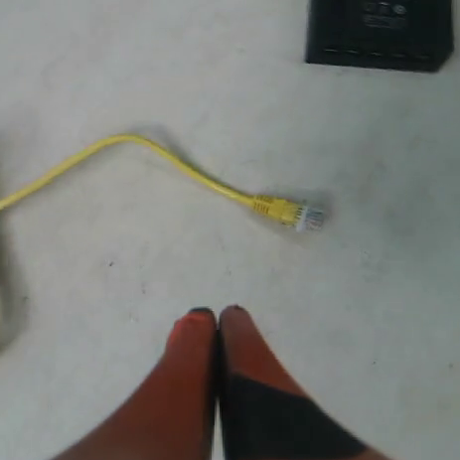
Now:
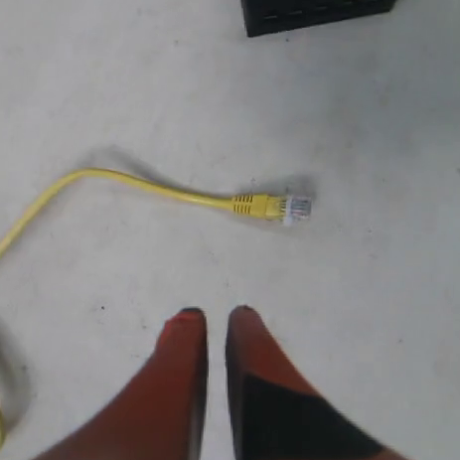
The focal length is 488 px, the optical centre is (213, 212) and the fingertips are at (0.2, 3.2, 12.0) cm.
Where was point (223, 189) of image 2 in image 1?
[248, 187]
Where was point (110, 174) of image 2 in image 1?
[151, 145]
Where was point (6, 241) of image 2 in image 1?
[40, 182]
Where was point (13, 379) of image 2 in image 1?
[12, 306]
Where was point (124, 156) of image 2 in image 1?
[167, 136]
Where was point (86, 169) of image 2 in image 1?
[131, 135]
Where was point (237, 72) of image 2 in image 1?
[288, 89]
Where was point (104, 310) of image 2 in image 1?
[112, 267]
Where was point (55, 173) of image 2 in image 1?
[101, 134]
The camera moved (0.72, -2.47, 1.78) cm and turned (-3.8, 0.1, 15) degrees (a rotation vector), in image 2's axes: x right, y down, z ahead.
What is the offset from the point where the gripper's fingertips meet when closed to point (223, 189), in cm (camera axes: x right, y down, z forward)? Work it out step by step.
Same point in image 1: (248, 187)
Lens distortion: small
With the camera's turn undone = (248, 187) rotated by (3.8, -0.1, -15) degrees = (235, 147)
Parallax in y = 147 - 189 = -42 px
Pixels from centre = 147 - 212 = -65 px
Depth = (focal length * move down - pixels from centre * move ahead) / parallax = (488 * (-2.47) - (-65) * 1.78) / (-42) = (-1205.36 - (-115.7)) / (-42) = -1089.66 / (-42) = 25.9 cm
Right of the camera = (x - centre x) * depth / focal length = (223 - 213) * 25.9 / 488 = 0.5 cm
Down from the camera = (y - centre y) * depth / focal length = (189 - 212) * 25.9 / 488 = -1.2 cm
Offset = (right, down, depth) - fingertips = (0.5, -1.2, 25.9) - (0.2, 3.2, 12.0) = (0.3, -4.4, 13.9) cm
Between the fingers? no
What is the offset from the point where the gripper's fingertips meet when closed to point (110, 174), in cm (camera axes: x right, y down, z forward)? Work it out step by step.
Same point in image 1: (151, 145)
Lens distortion: small
With the camera's turn undone = (151, 145) rotated by (3.8, -0.1, -15) degrees = (130, 131)
Parallax in y = 131 - 174 = -43 px
Pixels from centre = 131 - 212 = -81 px
Depth = (focal length * move down - pixels from centre * move ahead) / parallax = (488 * (-2.47) - (-81) * 1.78) / (-43) = (-1205.36 - (-144.18)) / (-43) = -1061.18 / (-43) = 24.7 cm
Right of the camera = (x - centre x) * depth / focal length = (110 - 213) * 24.7 / 488 = -5.2 cm
Down from the camera = (y - centre y) * depth / focal length = (174 - 212) * 24.7 / 488 = -1.9 cm
Offset = (right, down, depth) - fingertips = (-5.2, -1.9, 24.7) - (0.2, 3.2, 12.0) = (-5.4, -5.1, 12.7) cm
Between the fingers? no
